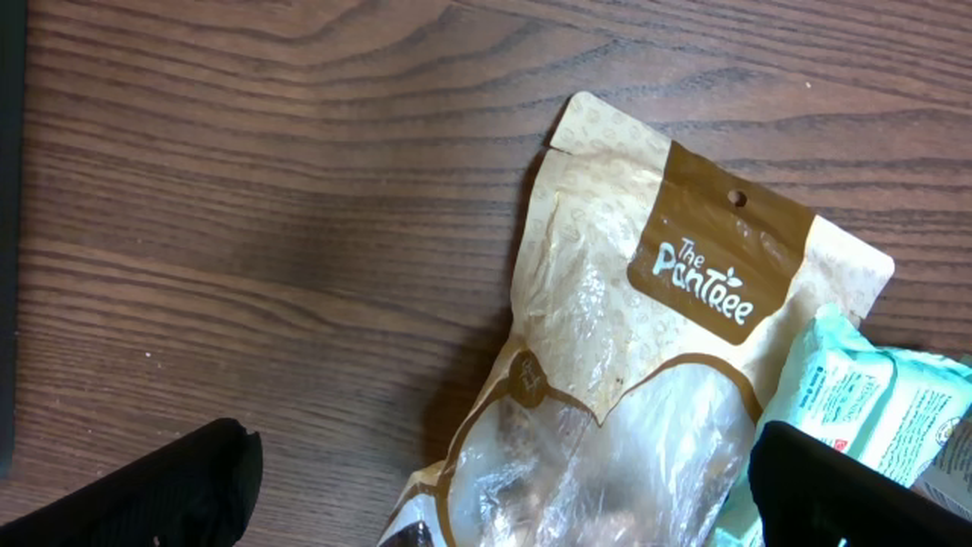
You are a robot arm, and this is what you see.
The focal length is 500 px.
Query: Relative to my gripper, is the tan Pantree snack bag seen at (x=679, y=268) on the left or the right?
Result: right
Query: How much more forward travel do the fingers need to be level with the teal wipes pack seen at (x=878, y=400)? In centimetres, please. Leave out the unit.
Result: 7.3
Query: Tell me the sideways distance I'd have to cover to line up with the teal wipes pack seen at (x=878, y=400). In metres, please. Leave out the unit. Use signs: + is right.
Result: 0.146
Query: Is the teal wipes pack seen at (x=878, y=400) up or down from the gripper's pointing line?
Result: down
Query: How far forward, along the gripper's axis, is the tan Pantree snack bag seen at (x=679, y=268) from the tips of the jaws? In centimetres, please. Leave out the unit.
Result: 9.4
